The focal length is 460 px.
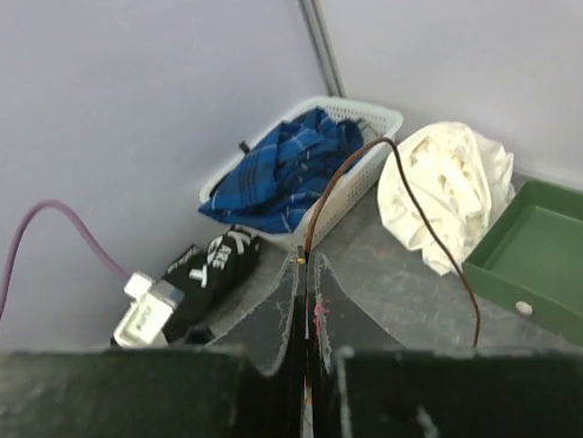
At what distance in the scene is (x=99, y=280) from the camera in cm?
82.4

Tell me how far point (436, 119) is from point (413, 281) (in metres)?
0.35

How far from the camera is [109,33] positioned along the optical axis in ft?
2.25

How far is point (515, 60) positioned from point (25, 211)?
774 millimetres

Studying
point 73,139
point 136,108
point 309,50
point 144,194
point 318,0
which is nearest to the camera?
point 73,139

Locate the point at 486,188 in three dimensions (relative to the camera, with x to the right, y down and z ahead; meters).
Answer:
(0.299, -0.047, 0.689)

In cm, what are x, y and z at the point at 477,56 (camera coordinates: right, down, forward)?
(30.0, -26.3, 71.7)

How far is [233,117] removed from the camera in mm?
889

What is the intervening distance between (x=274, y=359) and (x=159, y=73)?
768 mm

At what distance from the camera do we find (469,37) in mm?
706

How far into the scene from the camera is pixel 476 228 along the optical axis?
0.69m

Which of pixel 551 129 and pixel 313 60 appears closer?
pixel 551 129

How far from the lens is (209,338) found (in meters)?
0.45

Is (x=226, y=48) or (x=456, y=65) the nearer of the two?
(x=456, y=65)

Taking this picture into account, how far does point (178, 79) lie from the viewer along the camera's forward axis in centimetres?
78.6

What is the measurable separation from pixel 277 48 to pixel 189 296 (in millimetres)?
502

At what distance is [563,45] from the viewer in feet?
2.00

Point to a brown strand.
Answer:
(403, 177)
